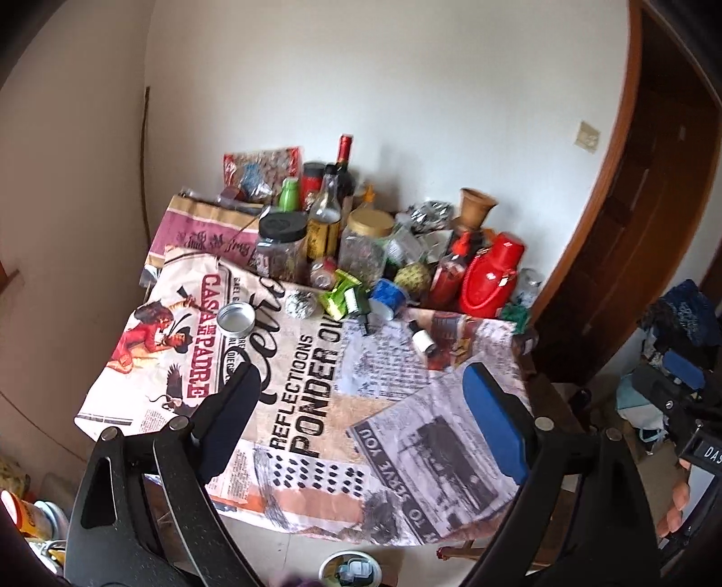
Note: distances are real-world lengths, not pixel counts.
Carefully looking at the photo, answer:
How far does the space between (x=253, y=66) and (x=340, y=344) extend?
2.480 feet

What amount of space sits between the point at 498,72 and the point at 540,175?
0.330 metres

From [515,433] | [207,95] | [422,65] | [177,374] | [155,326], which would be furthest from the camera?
[207,95]

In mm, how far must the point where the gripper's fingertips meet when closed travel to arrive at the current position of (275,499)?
279

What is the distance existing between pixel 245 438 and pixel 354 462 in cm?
15.0

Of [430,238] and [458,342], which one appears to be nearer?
[458,342]

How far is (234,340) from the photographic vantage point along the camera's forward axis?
0.437 metres

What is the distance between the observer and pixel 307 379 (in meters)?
0.407

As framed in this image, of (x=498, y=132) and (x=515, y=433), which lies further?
(x=498, y=132)

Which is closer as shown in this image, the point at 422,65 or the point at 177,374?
the point at 177,374

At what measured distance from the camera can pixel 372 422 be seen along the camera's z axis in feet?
1.206

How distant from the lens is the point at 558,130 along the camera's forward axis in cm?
54.9

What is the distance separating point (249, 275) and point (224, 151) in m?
0.493

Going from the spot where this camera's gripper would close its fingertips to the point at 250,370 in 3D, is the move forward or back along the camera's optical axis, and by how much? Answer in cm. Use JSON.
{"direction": "back", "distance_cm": 2.8}

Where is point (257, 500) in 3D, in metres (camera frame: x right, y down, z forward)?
(-0.129, 0.259, 0.253)

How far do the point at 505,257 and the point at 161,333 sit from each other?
25.59 inches

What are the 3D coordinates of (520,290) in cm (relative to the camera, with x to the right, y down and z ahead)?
(54.9, -0.2, 84.6)

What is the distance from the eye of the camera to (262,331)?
46.4 centimetres

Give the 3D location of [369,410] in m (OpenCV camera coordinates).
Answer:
(0.011, 0.176, 0.384)

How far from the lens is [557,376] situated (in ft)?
4.967

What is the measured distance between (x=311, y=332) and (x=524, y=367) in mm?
774

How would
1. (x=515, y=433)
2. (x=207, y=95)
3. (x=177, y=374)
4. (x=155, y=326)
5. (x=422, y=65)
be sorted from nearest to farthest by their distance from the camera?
(x=515, y=433) → (x=177, y=374) → (x=155, y=326) → (x=422, y=65) → (x=207, y=95)

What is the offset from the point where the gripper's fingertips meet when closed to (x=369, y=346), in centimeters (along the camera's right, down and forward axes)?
(1.4, 6.2, 34.8)

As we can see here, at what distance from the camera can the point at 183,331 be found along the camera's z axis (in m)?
0.420

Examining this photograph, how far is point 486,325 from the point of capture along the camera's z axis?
533mm

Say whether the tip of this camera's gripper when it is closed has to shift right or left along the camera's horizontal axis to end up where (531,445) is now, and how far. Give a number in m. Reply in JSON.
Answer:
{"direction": "right", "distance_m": 0.053}

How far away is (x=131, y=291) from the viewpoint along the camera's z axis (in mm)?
789
